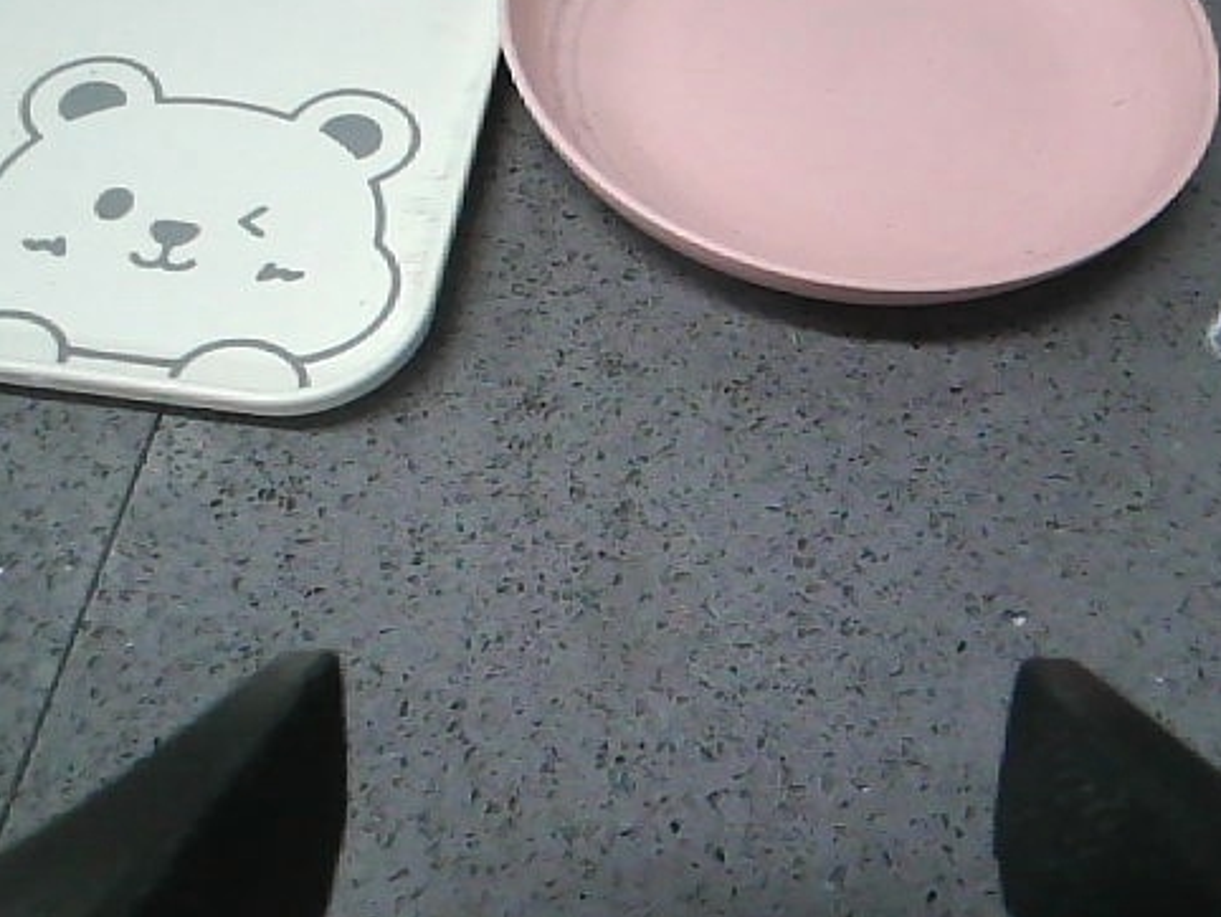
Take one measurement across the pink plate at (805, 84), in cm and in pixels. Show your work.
True span ≈ 18.7 cm
Endpoints: (520, 84), (1217, 84)
Span in the image = 1217 − 520 = 697 px
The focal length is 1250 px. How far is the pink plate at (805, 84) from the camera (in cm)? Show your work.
Distance from the camera = focal length × true span / span in the image = 1250 × 18.7 / 697 = 33.5 cm
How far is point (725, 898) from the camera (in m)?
0.246
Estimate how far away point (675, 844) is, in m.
0.251
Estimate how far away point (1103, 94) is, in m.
0.361
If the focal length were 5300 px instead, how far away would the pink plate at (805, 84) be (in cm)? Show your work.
Distance from the camera = focal length × true span / span in the image = 5300 × 18.7 / 697 = 142.2 cm
